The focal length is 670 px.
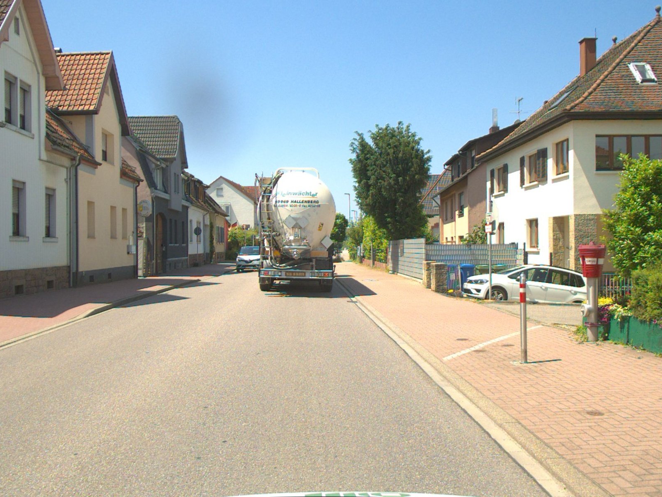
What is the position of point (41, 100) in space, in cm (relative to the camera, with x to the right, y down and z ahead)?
(-914, -443, 2094)

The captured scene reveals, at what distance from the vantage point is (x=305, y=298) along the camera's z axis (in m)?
20.0

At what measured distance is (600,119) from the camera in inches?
969

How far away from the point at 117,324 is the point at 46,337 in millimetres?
1930

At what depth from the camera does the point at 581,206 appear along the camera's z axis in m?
24.6

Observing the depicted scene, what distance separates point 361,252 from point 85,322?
43937 mm

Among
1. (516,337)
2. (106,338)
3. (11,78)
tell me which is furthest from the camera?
(11,78)

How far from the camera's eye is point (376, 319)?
14.4m

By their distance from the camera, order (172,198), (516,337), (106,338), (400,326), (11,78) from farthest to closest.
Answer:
(172,198) → (11,78) → (400,326) → (106,338) → (516,337)

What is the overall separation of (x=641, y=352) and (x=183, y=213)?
133ft

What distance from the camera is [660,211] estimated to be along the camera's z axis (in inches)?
762

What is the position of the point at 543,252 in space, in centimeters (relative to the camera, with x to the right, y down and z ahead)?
(886, 17, 2790)

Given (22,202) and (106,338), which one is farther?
(22,202)

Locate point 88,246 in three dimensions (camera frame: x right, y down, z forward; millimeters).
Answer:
(-9192, -73, 25195)

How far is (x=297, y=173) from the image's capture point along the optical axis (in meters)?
20.7

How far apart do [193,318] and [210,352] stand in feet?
16.5

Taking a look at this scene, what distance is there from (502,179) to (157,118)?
2212 centimetres

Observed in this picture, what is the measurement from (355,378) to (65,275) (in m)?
18.0

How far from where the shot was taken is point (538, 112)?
34.8 m

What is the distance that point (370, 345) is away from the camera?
10.5 m

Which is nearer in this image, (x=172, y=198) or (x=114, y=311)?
(x=114, y=311)

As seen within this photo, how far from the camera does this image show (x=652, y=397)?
6468 mm

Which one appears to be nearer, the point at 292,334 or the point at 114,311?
the point at 292,334
